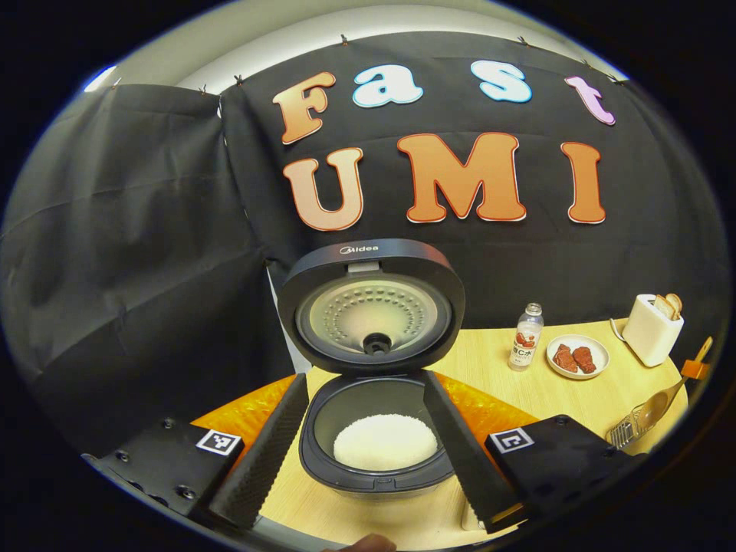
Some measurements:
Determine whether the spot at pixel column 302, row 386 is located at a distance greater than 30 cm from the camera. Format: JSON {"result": false}
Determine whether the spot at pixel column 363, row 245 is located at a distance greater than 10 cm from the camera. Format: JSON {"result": true}
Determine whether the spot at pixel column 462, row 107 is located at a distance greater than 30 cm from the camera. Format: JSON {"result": true}
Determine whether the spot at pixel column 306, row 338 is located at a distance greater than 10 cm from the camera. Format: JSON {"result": true}
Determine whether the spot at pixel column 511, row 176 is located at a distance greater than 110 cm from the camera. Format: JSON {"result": false}
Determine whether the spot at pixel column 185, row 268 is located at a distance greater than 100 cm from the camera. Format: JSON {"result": false}
